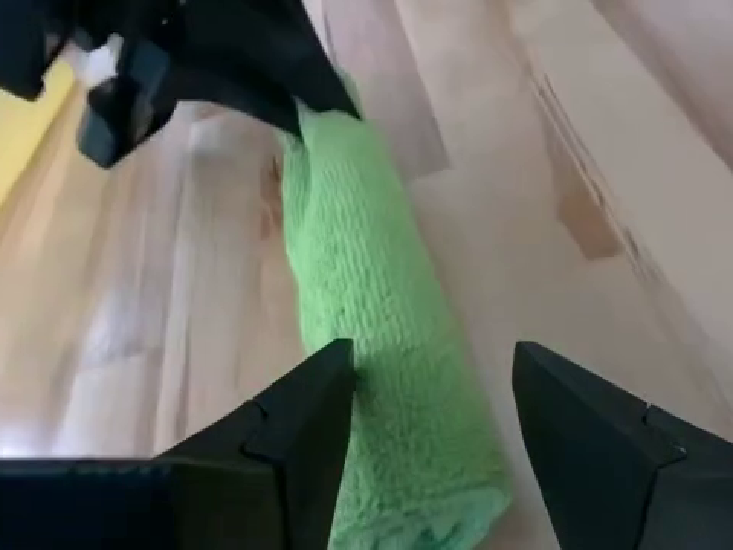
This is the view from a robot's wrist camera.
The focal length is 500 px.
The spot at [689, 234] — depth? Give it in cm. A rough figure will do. 16 cm
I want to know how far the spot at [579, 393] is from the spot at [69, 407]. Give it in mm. 204 mm
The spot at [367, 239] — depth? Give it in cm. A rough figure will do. 15 cm
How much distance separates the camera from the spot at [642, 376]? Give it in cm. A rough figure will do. 14 cm
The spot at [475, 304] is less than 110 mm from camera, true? no
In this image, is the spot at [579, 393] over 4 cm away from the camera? yes
